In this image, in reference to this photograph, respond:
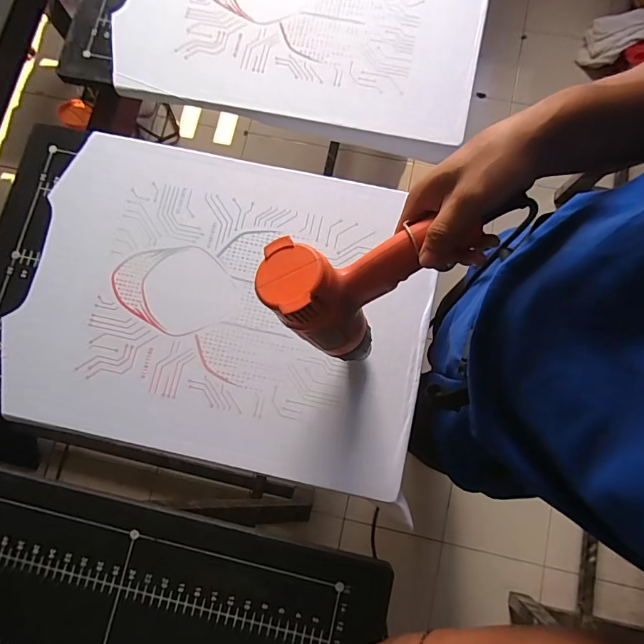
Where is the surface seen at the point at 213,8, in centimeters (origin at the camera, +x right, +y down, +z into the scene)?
(-16.4, -47.1, 64.4)

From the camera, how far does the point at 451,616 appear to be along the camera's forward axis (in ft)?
4.088

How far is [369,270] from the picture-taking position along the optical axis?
35.5 cm

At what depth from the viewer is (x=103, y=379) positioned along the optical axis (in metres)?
0.538

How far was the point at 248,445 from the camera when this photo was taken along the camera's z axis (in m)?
0.515

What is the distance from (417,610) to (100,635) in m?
1.015

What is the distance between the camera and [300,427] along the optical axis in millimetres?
522

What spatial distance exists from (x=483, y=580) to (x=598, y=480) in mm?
1302

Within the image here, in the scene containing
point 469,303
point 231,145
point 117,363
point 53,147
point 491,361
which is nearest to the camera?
point 491,361

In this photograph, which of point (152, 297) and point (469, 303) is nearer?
point (469, 303)

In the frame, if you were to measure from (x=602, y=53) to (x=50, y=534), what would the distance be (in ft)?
7.388

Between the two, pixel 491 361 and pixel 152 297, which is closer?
pixel 491 361

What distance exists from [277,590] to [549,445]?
35.7cm

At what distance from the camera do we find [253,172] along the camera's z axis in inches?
23.43

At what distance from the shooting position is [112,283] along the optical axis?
22.27 inches

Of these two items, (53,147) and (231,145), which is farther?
(231,145)

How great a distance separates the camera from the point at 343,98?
61.3cm

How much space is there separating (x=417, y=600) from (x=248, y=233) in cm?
122.1

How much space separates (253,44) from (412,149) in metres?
0.287

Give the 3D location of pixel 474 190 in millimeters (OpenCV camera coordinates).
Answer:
(109, -94, 305)

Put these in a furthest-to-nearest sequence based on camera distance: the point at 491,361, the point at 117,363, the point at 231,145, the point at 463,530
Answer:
the point at 231,145 → the point at 463,530 → the point at 117,363 → the point at 491,361

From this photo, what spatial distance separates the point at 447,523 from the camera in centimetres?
136.4

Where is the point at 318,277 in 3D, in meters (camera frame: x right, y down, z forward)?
(-0.003, -0.034, 0.329)
